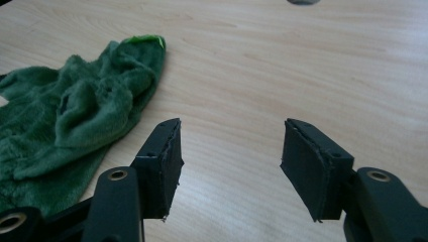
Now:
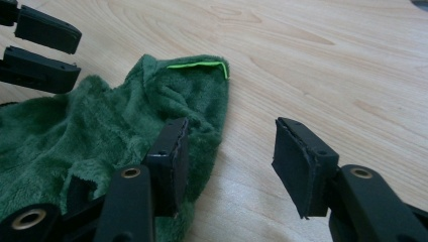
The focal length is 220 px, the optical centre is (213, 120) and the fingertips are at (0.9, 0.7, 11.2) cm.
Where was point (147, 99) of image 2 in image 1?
[113, 65]
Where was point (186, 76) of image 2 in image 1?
[136, 45]
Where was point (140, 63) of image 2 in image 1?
[108, 46]
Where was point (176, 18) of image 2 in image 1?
[135, 22]
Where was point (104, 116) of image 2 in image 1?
[84, 74]
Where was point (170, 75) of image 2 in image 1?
[125, 45]
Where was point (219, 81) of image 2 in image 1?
[157, 47]
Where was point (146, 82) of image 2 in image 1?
[111, 53]
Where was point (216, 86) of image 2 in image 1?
[155, 50]
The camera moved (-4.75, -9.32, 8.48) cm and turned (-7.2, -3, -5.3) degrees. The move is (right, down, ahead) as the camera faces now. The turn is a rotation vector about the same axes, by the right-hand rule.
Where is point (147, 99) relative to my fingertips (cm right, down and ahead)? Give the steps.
Match in image 1: (113, 65)
Lens distortion: small
Corrected for the turn = (113, 65) rotated by (7.2, 3, 5.3) degrees = (130, 27)
Disparity in y = 27 - 99 = -72 px
Pixels from centre = 27 - 120 = -93 px
Depth = (focal length · move down - pixels from centre · move ahead) / disparity = (220 · (-9.32) - (-93) · 8.48) / (-72) = (-2050.4 - (-788.64)) / (-72) = -1261.76 / (-72) = 17.5 cm
Right of the camera = (x - centre x) · depth / focal length = (147 - 213) · 17.5 / 220 = -5.2 cm
Down from the camera = (y - centre y) · depth / focal length = (99 - 120) · 17.5 / 220 = -1.7 cm
From the fingertips = (right, down, depth) - fingertips = (-5.2, -1.7, 17.5) - (0.9, 0.7, 11.2) = (-6.1, -2.4, 6.3) cm
Would closing now pinch that exact spot? no
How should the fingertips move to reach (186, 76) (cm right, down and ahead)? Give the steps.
Match in image 1: (136, 45)
Lens distortion: small
Corrected for the turn = (136, 45) rotated by (7.2, 3, 5.3) degrees = (154, 7)
Disparity in y = 7 - 76 = -69 px
Pixels from centre = 7 - 120 = -113 px
Depth = (focal length · move down - pixels from centre · move ahead) / disparity = (220 · (-9.32) - (-113) · 8.48) / (-69) = (-2050.4 - (-958.24)) / (-69) = -1092.16 / (-69) = 15.8 cm
Right of the camera = (x - centre x) · depth / focal length = (186 - 213) · 15.8 / 220 = -1.9 cm
Down from the camera = (y - centre y) · depth / focal length = (76 - 120) · 15.8 / 220 = -3.2 cm
From the fingertips = (right, down, depth) - fingertips = (-1.9, -3.2, 15.8) - (0.9, 0.7, 11.2) = (-2.8, -3.9, 4.6) cm
Would closing now pinch that exact spot? no
